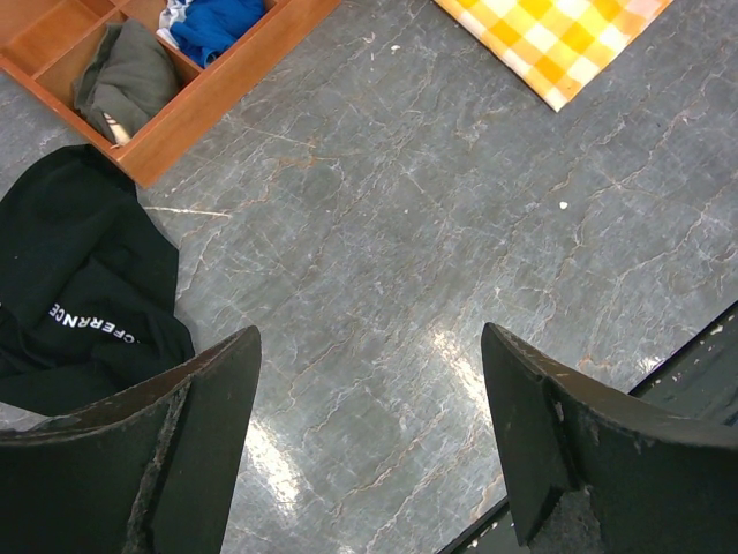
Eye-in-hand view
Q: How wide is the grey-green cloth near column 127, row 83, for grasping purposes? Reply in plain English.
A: A gripper closing on the grey-green cloth near column 127, row 83 needs an opening of about 0.076m.
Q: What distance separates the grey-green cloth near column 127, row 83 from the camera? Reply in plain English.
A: From the lens, the grey-green cloth near column 127, row 83 is about 0.322m away.
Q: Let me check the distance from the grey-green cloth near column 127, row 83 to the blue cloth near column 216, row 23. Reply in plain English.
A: The Euclidean distance from the grey-green cloth near column 127, row 83 to the blue cloth near column 216, row 23 measures 0.080m.
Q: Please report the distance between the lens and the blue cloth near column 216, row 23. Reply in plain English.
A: In this image, the depth of the blue cloth near column 216, row 23 is roughly 0.339m.
